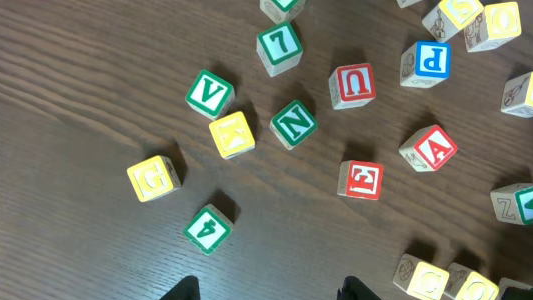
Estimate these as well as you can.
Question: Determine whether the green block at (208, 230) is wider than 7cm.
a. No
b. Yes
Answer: a

